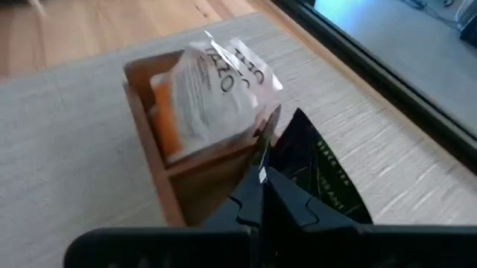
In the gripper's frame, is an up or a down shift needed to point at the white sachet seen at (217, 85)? Shift up.
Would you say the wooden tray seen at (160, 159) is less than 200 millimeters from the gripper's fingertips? yes
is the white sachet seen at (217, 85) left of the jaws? yes
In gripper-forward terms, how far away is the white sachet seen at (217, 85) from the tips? It's 45 millimeters.
